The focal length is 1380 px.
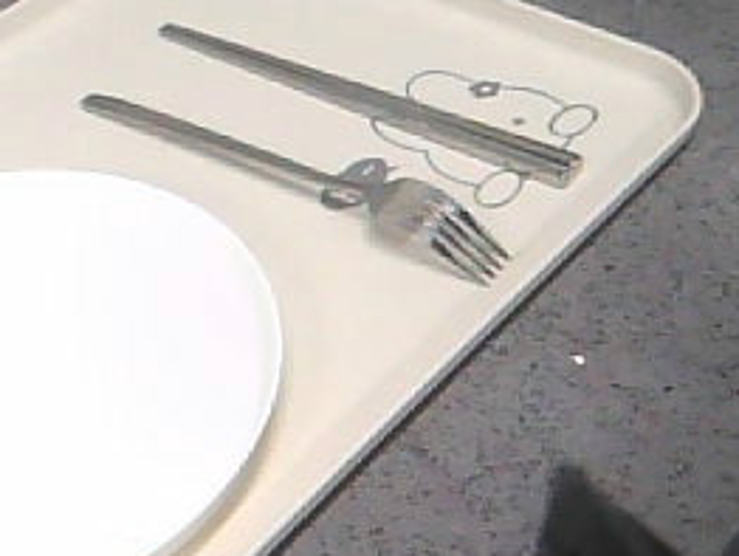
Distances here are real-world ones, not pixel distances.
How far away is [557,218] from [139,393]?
155 millimetres

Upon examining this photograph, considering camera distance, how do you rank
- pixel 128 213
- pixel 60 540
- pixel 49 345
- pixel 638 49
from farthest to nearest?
1. pixel 638 49
2. pixel 128 213
3. pixel 49 345
4. pixel 60 540

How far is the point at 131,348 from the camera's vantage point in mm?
436

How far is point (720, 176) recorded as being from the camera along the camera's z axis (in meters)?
0.49

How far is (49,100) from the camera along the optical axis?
54.5 cm

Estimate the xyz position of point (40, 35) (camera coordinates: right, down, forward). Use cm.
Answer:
(-14.0, -10.3, 58.0)

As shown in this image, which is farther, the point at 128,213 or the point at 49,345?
the point at 128,213

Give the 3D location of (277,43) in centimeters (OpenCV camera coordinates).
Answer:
(-3.8, -9.6, 56.4)

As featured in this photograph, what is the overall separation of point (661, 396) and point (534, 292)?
5.6 cm

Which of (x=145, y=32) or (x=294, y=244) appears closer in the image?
(x=294, y=244)

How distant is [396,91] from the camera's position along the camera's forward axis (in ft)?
1.76

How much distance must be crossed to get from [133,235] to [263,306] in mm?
62

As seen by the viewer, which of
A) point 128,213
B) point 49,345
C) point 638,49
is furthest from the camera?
point 638,49

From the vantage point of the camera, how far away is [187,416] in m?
0.41

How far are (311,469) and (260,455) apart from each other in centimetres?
1.7

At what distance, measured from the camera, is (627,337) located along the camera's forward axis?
43.7cm

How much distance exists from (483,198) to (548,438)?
10.8 cm

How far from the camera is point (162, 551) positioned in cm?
37.3

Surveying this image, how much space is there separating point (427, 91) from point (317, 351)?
0.459ft

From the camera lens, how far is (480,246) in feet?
1.53

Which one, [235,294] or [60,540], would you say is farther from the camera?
[235,294]

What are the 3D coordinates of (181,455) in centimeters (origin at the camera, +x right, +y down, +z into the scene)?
(-5.5, 5.2, 40.3)

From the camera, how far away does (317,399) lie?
1.390 feet
